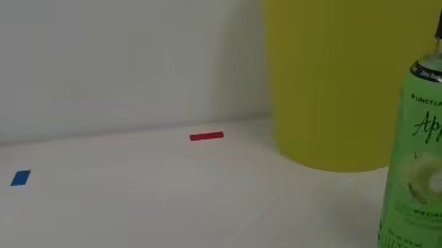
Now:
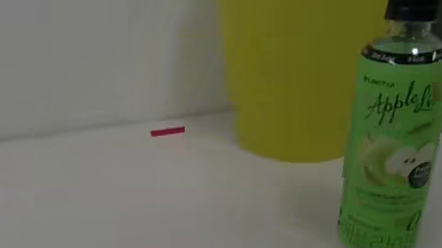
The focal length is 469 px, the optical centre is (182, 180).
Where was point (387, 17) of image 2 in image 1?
[438, 36]
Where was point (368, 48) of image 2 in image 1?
[417, 66]
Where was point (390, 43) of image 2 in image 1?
[439, 61]
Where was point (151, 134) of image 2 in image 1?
[190, 138]
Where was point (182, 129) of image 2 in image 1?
[221, 134]
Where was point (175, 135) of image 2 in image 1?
[214, 139]
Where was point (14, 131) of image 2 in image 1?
[58, 132]
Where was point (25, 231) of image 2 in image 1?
[68, 231]
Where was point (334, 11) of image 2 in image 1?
[381, 23]
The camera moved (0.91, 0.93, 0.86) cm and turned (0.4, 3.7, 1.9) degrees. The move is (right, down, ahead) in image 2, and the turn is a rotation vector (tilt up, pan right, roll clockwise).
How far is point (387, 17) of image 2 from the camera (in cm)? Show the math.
Match in image 1: (438, 36)
Lens distortion: small
Corrected for the turn = (438, 36) rotated by (-0.4, -3.7, -1.9) degrees = (395, 36)
Shift in y = 36 − 17 = 19 px
Pixels from centre = 36 − 180 = -144 px
Depth = (focal length × move down − pixels from centre × move ahead) ÷ shift = (469 × 0.93 − (-144) × 0.86) ÷ 19 = (436.17 − (-123.84)) ÷ 19 = 560.01 ÷ 19 = 29.5 cm
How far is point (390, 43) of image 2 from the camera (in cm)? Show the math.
Match in image 1: (439, 61)
Lens distortion: small
Corrected for the turn = (439, 61) rotated by (-0.4, -3.7, -1.9) degrees = (397, 61)
Shift in y = 61 − 43 = 18 px
Pixels from centre = 61 − 180 = -119 px
Depth = (focal length × move down − pixels from centre × move ahead) ÷ shift = (469 × 0.93 − (-119) × 0.86) ÷ 18 = (436.17 − (-102.34)) ÷ 18 = 538.51 ÷ 18 = 29.9 cm
